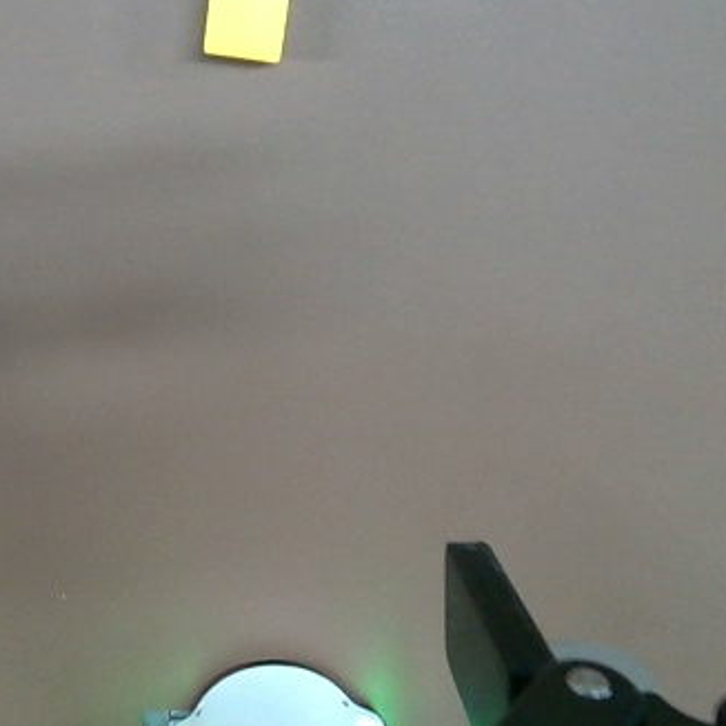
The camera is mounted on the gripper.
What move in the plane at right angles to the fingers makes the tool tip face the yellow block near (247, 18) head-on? 1.3 centimeters to the right, then 16.0 centimeters up
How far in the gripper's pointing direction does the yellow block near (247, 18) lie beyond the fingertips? about 41.5 centimeters
